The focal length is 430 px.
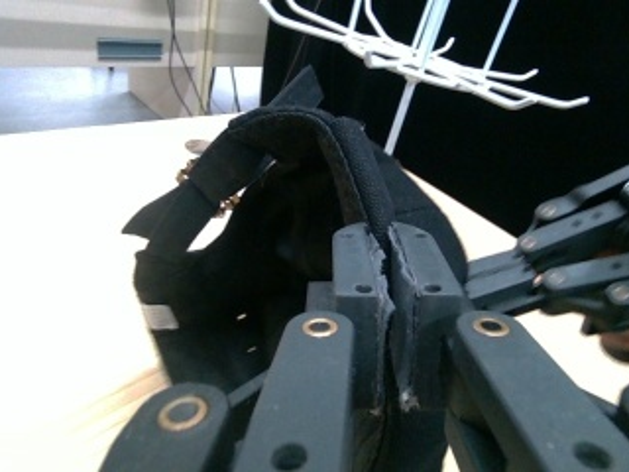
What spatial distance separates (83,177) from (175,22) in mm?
1264

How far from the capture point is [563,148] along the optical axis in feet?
3.25

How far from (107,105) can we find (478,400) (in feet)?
6.89

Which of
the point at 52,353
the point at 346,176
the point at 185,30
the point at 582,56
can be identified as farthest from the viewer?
the point at 185,30

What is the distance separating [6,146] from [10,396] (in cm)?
30.3

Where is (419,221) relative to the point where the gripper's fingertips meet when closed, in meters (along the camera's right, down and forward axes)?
(0.019, -0.012, 0.022)

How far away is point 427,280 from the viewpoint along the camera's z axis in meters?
0.08

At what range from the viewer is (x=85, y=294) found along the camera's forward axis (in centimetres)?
32.0

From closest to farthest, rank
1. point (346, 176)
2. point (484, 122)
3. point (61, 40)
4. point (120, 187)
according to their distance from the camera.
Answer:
point (346, 176), point (120, 187), point (484, 122), point (61, 40)

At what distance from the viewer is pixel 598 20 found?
0.88 metres

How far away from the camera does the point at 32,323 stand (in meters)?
0.29

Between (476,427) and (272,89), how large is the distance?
61.13 inches

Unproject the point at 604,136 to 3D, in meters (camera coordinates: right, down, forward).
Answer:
(0.663, -0.227, 0.937)

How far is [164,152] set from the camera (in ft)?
1.68

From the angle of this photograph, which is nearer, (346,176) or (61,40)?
(346,176)

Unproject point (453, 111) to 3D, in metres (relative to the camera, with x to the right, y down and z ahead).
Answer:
(0.377, -0.338, 1.137)

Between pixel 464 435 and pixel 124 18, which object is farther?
pixel 124 18

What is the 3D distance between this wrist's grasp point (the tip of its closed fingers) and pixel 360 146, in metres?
0.04

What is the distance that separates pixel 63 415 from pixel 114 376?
0.111 feet

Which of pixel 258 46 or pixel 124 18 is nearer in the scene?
pixel 124 18

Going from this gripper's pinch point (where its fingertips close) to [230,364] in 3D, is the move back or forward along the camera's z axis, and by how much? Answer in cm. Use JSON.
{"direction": "forward", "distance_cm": 11.4}

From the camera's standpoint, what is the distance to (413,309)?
0.08 metres

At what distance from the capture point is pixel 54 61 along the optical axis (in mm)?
1305

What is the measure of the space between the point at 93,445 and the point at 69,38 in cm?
140.8

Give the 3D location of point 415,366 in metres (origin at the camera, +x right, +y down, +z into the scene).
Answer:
(0.020, 0.026, 0.082)

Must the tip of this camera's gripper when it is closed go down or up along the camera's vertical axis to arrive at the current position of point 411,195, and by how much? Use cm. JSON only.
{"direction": "up", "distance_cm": 2.1}

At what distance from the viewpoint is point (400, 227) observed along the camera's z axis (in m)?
0.11
